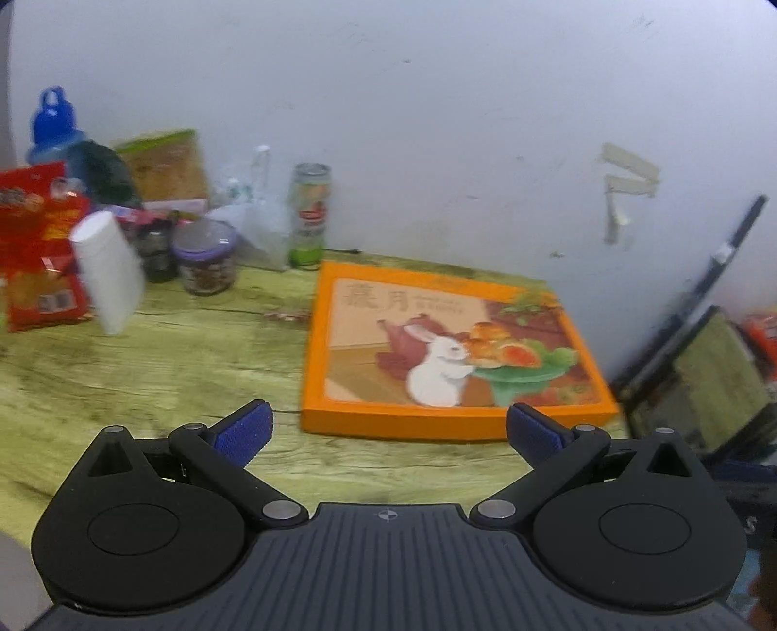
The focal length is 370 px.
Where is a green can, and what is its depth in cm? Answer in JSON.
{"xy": [310, 213], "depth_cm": 54.2}
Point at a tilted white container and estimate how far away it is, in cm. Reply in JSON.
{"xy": [109, 272], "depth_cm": 37.5}
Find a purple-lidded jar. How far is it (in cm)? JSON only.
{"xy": [207, 257], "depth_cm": 46.7}
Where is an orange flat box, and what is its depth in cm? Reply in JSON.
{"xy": [447, 349], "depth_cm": 44.4}
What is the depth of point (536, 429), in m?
0.113
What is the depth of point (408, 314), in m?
0.477
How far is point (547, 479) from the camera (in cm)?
7.0
